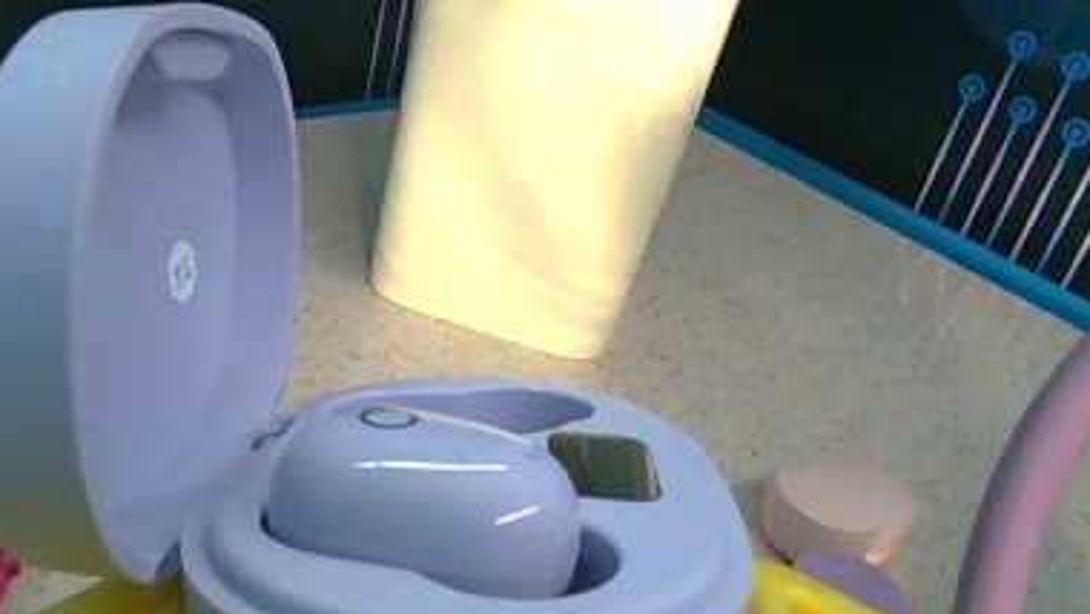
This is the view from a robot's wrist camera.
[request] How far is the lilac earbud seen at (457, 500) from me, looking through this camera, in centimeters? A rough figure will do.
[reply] 7
